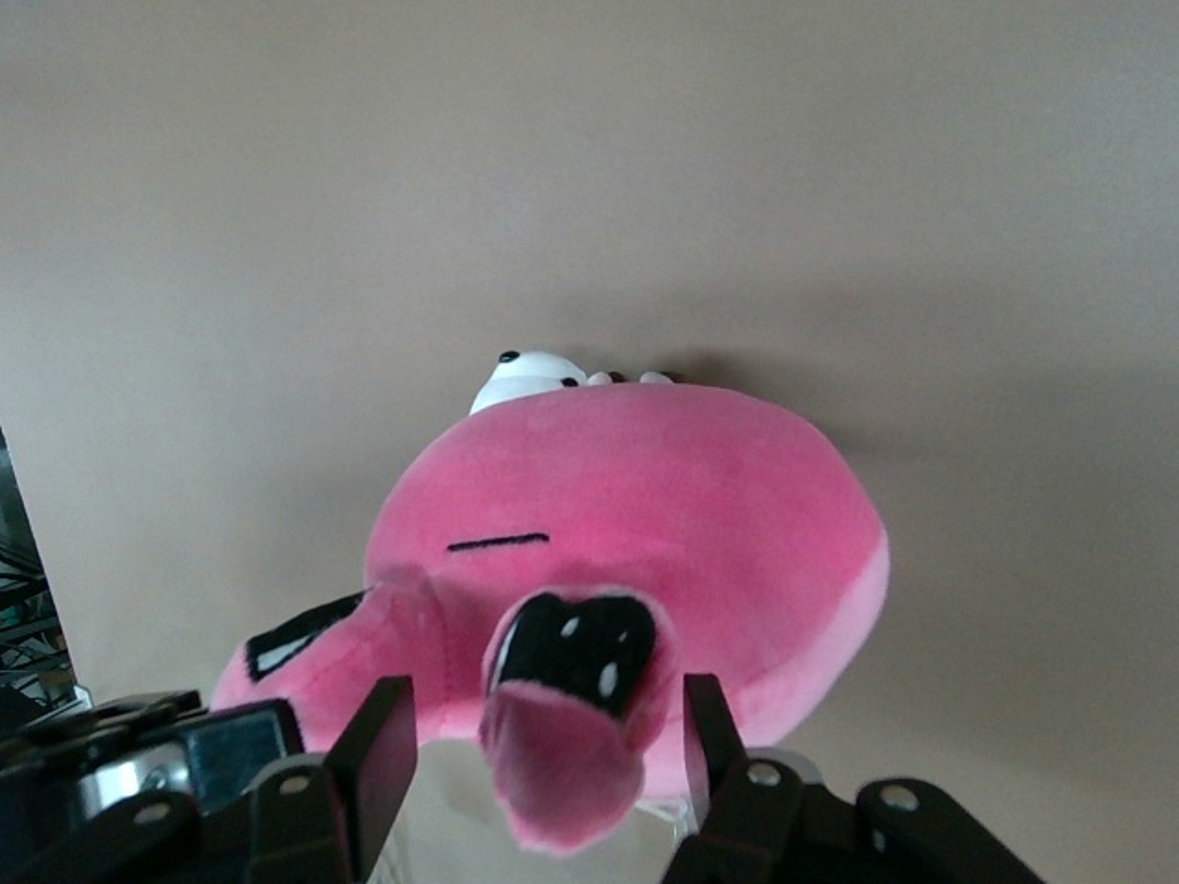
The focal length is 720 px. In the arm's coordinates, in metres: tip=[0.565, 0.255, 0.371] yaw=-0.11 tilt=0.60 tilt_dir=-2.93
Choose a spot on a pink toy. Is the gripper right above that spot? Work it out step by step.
Pink toy: pixel (592, 544)
Spot straight below the gripper: (553, 698)
Gap right in the image ≈ -0.014 m (measured parallel to the ground, though from here the point appears right of the landing spot)
Gap up in the image ≈ 0.020 m
Image right, in the arm's axes = (cos(yaw), sin(yaw)) = (cos(-0.11), sin(-0.11)) = (0.994, -0.110)
Image up, in the arm's axes = (-sin(yaw), cos(yaw)) = (0.110, 0.994)
Move = gap right × image right + gap up × image up = -0.014 × (0.994, -0.110) + 0.020 × (0.110, 0.994) = (-0.012, 0.021) m
Goal = tip + move = (0.565, 0.255) + (-0.012, 0.021) = (0.553, 0.276) m
Length of the move = √((-0.012)² + 0.021²) = 0.024 m
Lined up (within 0.02 m)? 0.024 ≥ 0.02, so no
